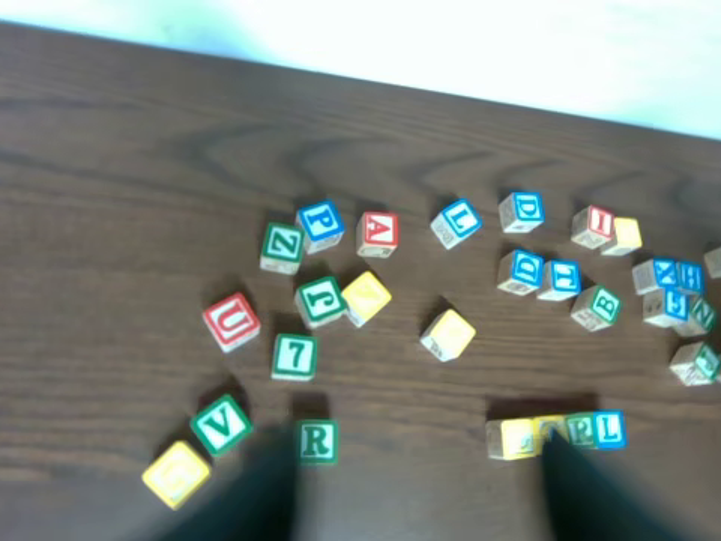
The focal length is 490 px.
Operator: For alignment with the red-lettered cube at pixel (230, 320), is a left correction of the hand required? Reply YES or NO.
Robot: YES.
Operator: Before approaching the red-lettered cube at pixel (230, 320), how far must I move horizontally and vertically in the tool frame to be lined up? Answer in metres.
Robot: Shift 0.134 metres to the left and 0.115 metres down.
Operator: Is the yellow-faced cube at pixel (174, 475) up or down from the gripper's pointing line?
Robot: You'd move down.
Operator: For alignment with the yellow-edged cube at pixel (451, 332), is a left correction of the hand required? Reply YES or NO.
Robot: NO.
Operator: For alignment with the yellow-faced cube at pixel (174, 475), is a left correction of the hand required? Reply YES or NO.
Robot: YES.
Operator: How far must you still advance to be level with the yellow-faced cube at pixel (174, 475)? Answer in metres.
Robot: 0.152 metres from the fingertips.
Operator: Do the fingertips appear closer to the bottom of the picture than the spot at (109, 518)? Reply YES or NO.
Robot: NO.
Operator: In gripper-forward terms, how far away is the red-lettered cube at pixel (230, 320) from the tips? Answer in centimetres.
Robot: About 22.9 centimetres along the axis.
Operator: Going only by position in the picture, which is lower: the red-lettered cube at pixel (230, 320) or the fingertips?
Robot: In the picture, the fingertips appear lower than the red-lettered cube at pixel (230, 320).
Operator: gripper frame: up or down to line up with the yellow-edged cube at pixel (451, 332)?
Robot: To aim directly at the yellow-edged cube at pixel (451, 332), the end effector must shift, in its own frame, down.
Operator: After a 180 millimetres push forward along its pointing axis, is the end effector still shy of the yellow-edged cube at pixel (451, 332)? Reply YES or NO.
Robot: YES.
